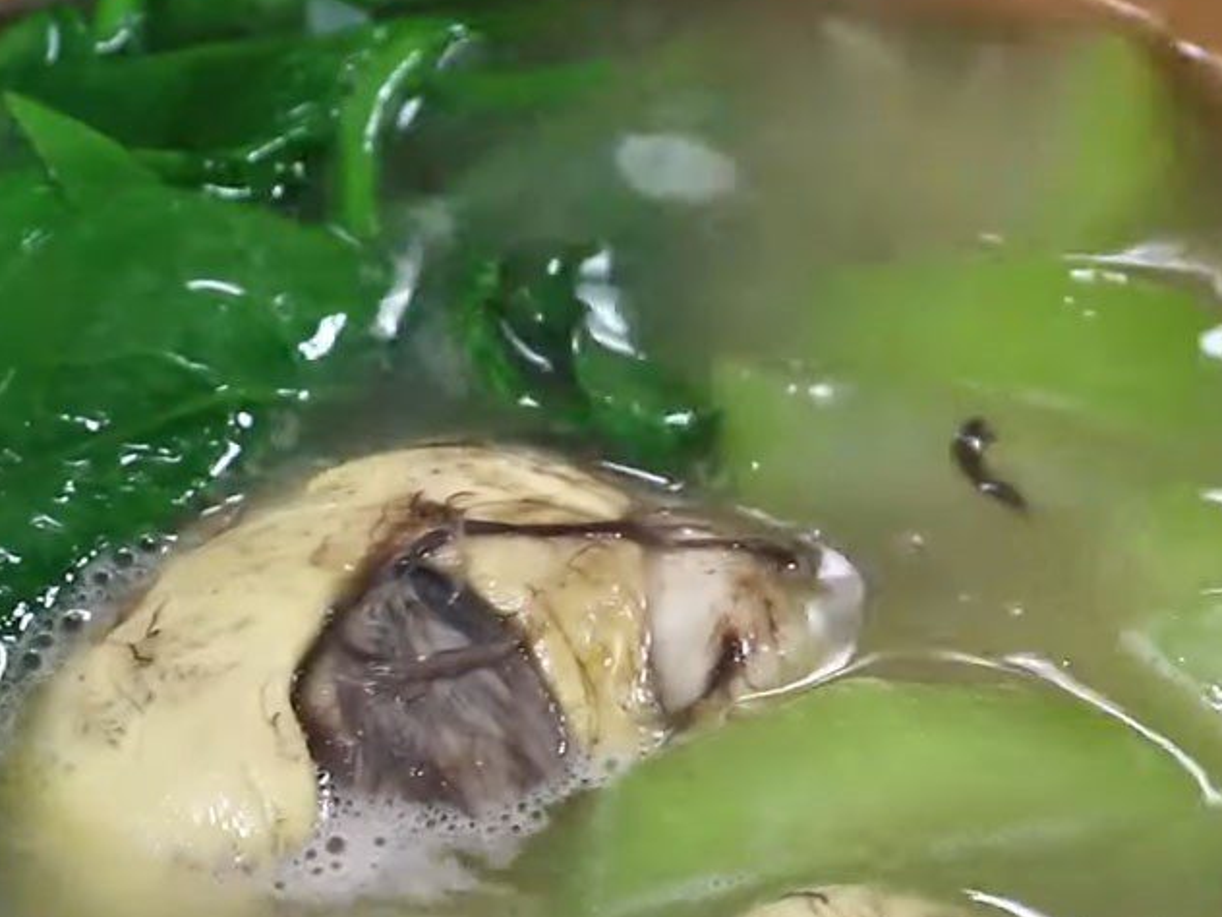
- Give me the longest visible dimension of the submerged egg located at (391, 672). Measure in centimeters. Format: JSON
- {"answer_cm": 5.3}
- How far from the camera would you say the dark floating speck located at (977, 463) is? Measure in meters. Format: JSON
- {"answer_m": 0.229}
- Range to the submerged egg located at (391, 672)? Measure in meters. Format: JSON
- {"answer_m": 0.207}
